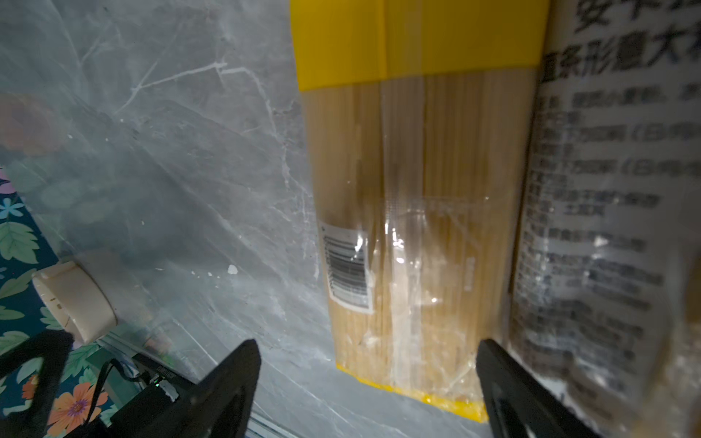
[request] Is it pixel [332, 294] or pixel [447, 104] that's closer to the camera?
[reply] Pixel [447, 104].
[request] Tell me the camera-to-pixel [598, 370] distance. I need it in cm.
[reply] Roughly 7.7 centimeters.
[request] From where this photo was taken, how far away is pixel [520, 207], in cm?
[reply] Roughly 8.0 centimeters.
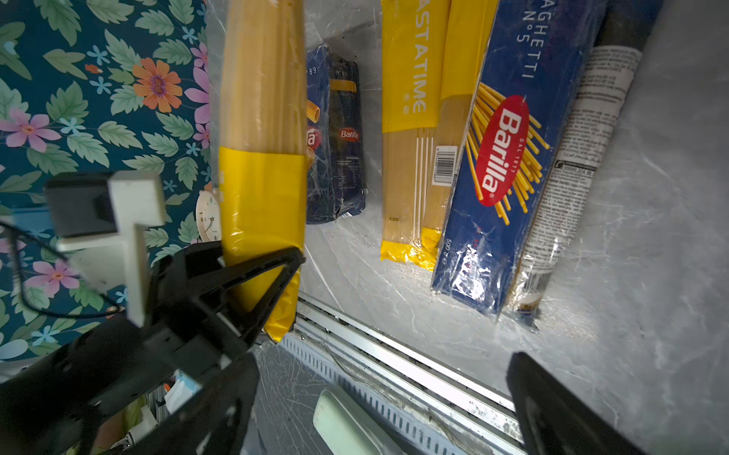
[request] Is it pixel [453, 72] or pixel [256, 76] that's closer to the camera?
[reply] Pixel [256, 76].
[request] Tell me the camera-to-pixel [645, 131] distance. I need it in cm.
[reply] Roughly 20.9 centimeters.
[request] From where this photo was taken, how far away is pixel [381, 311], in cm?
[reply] Roughly 37.7 centimeters.
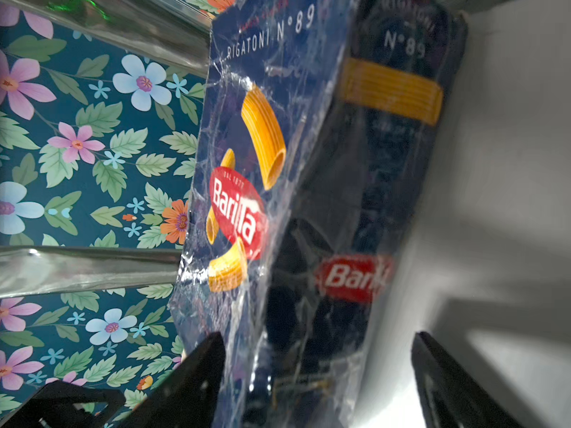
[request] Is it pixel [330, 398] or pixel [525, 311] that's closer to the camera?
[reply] Pixel [525, 311].
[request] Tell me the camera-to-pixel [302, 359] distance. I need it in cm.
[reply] Roughly 8.6 centimeters.
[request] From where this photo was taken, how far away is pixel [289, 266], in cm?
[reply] Roughly 8.0 centimeters.
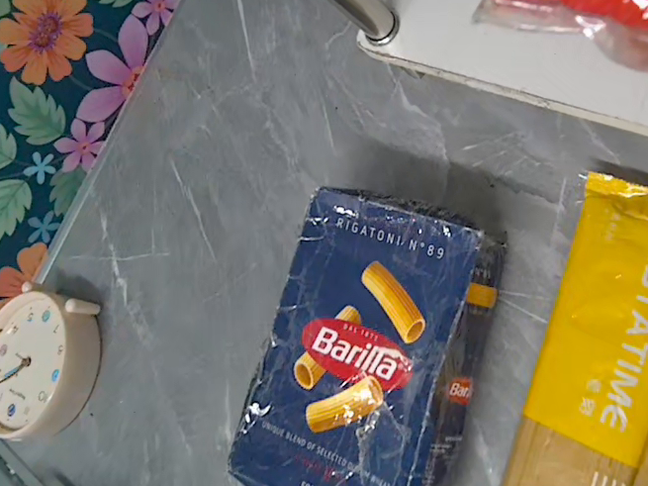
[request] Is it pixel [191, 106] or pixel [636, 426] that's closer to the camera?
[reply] Pixel [636, 426].
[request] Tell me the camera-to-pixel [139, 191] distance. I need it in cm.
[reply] Roughly 71.5 centimeters.
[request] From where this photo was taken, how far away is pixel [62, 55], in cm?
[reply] Roughly 76.5 centimeters.
